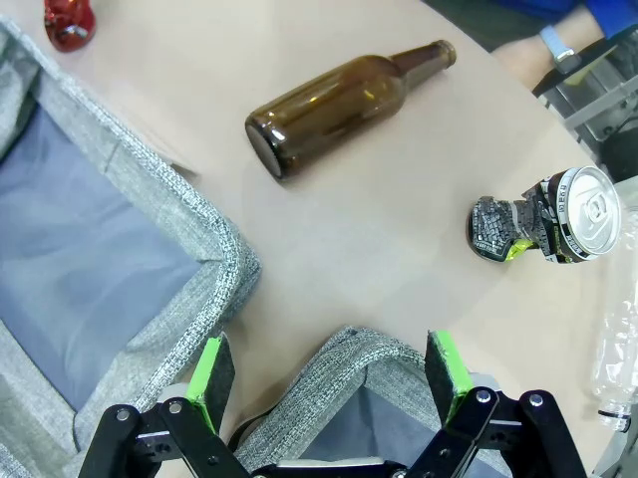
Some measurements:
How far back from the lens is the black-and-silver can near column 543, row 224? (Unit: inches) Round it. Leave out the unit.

8

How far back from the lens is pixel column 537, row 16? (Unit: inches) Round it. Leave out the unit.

13

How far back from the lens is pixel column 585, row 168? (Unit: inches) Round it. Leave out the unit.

7

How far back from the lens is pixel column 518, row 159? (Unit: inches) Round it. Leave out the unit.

12

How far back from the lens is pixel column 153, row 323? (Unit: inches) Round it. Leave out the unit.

9

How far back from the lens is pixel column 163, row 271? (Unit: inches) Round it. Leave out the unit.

9

